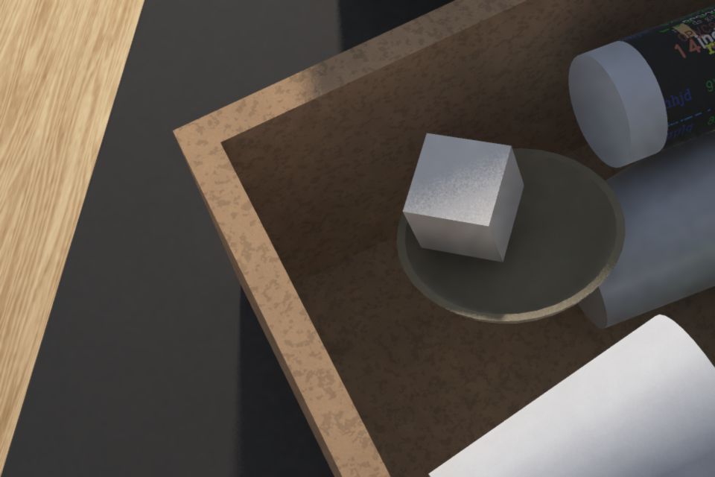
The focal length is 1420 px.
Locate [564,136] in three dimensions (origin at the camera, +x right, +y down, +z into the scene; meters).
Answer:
(0.087, -0.043, 0.596)

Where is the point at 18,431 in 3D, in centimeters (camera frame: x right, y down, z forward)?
(-13.9, 7.9, 58.3)

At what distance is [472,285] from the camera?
0.515 meters

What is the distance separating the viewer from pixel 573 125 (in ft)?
1.943

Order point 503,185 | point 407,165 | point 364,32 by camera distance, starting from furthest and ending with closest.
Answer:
point 364,32 > point 407,165 > point 503,185

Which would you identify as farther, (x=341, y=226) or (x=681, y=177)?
(x=341, y=226)

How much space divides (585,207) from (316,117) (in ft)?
0.342

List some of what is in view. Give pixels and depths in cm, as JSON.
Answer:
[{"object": "bowl", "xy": [540, 251], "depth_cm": 52.0}]

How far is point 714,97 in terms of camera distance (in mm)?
502

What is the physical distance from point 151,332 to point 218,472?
0.231 ft

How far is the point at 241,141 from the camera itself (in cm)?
49.9

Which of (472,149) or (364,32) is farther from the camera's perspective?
(364,32)

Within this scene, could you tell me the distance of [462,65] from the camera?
521mm

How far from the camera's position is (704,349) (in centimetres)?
55.9

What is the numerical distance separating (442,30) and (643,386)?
0.153 meters

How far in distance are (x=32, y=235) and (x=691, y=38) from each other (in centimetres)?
94.3

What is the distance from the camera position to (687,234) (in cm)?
52.1

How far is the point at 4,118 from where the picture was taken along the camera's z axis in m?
1.412
